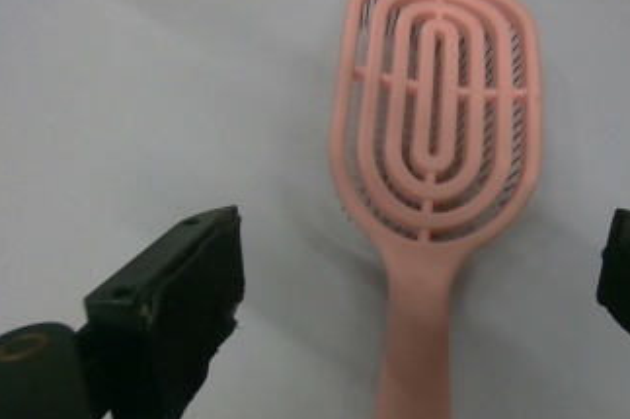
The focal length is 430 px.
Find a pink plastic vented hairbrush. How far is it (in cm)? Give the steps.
Position in the image: (433, 133)
Edge pixels: (344, 206), (523, 206)
Apparent size = 523 - 344 = 179 px
True size ≈ 6.1 cm
Distance = focal length * true size / apparent size = 430 * 6.1 / 179 = 14.7 cm
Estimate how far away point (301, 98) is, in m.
0.180
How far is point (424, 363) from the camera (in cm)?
13.4
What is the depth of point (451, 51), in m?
0.155
